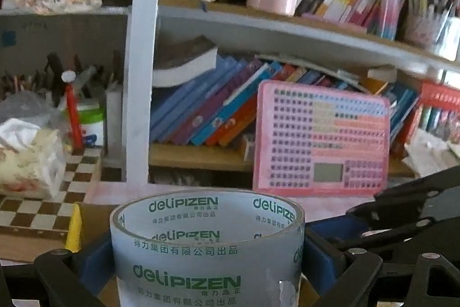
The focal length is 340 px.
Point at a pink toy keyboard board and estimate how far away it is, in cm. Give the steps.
Position in the image: (323, 141)
Endpoints: (319, 195), (325, 87)
Span in pixels = sqrt((325 - 319)^2 + (195 - 87)^2) = 108 px
True span ≈ 21.7 cm
Distance from the camera = focal length * true span / span in pixels = 340 * 21.7 / 108 = 68.3 cm
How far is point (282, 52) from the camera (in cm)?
81.2
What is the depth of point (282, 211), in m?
0.13
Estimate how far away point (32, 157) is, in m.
0.42
